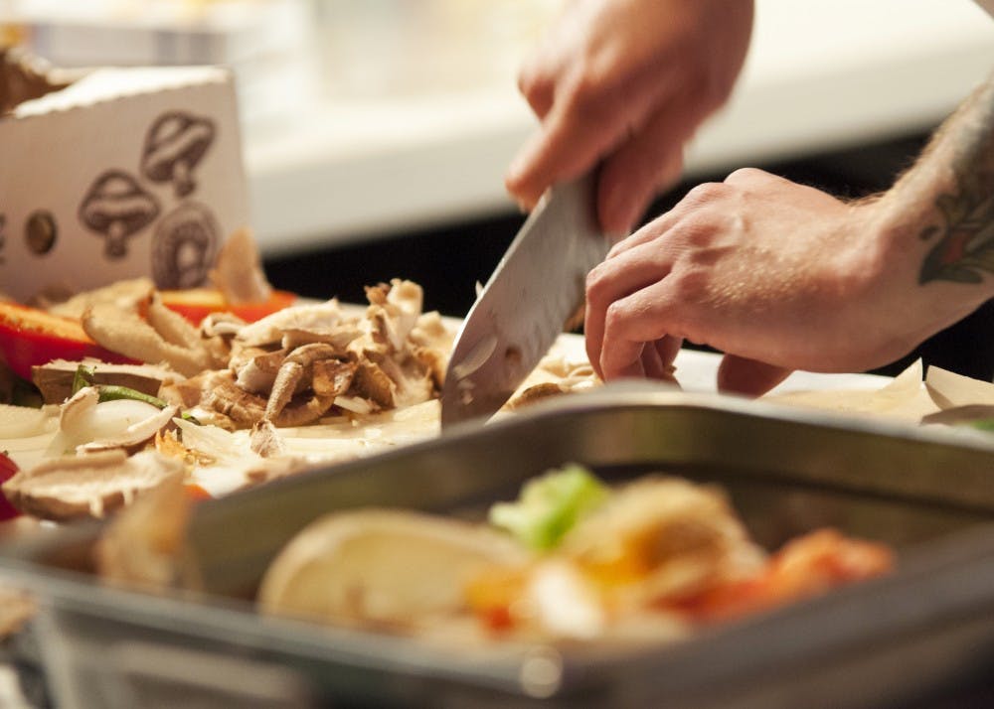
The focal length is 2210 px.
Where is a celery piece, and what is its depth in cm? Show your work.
Pixel: (550, 506)
Edges: (503, 528), (600, 481)
Apparent span = √((600 - 503)² + (528 - 481)²) = 108 px
Physical span ≈ 4.0 cm
Depth = focal length · physical span / apparent span = 2210 · 4.0 / 108 = 81.9 cm
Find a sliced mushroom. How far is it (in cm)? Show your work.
Pixel: (102, 373)
Edges: (31, 379), (180, 377)
Apparent span = √((180 - 31)² + (379 - 377)²) = 149 px
Physical span ≈ 8.3 cm
Depth = focal length · physical span / apparent span = 2210 · 8.3 / 149 = 123.1 cm
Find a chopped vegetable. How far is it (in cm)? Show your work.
Pixel: (218, 304)
Edges: (162, 302), (292, 304)
Apparent span = √((292 - 162)² + (304 - 302)²) = 130 px
Physical span ≈ 8.0 cm
Depth = focal length · physical span / apparent span = 2210 · 8.0 / 130 = 136.0 cm
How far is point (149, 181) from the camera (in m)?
1.450
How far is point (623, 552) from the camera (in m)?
0.774
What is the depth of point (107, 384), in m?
1.209
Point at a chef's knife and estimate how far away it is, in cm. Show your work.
Pixel: (525, 303)
Edges: (445, 426), (592, 176)
Apparent span = √((592 - 445)² + (426 - 176)²) = 290 px
Physical span ≈ 15.2 cm
Depth = focal length · physical span / apparent span = 2210 · 15.2 / 290 = 115.8 cm
